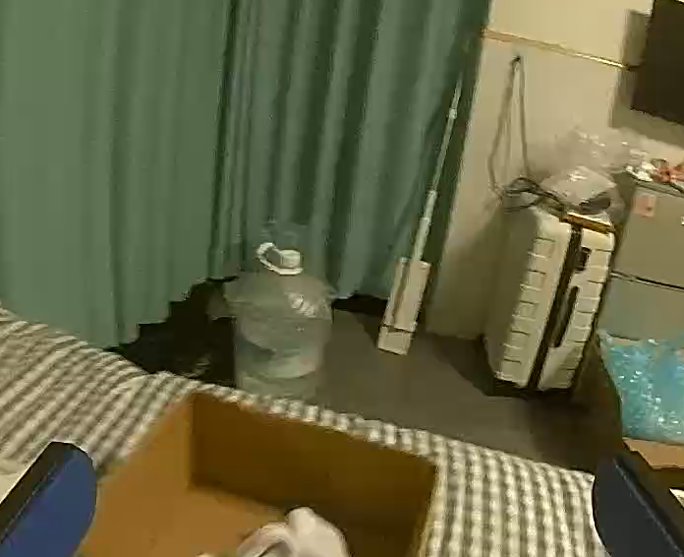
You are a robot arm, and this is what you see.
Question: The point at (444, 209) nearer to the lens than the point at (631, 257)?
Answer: no

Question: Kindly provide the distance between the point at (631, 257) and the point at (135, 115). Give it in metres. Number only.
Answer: 1.52

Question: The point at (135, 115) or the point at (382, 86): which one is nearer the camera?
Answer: point at (135, 115)

